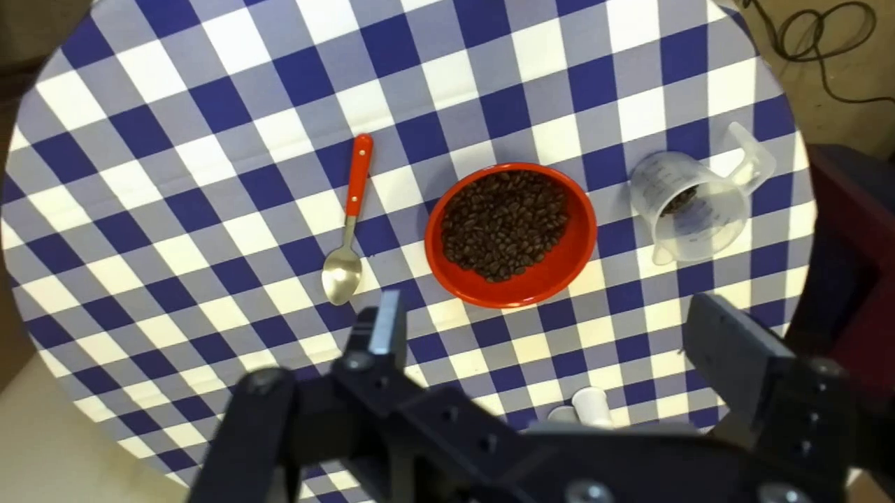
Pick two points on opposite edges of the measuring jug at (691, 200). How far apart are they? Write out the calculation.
Physical size ≈ 13.1 cm
Endpoints: (645, 219), (772, 170)
Size in pixels = √((772 - 645)² + (219 - 170)²) = 136 px
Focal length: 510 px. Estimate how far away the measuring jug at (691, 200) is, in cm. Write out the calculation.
Distance from the camera = focal length · physical size / size in pixels = 510 · 13.1 / 136 = 49.1 cm
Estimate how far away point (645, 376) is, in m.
0.67
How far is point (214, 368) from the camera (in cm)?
63.8
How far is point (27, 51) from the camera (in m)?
1.10
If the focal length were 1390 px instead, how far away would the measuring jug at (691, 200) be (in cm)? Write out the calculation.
Distance from the camera = focal length · physical size / size in pixels = 1390 · 13.1 / 136 = 133.9 cm
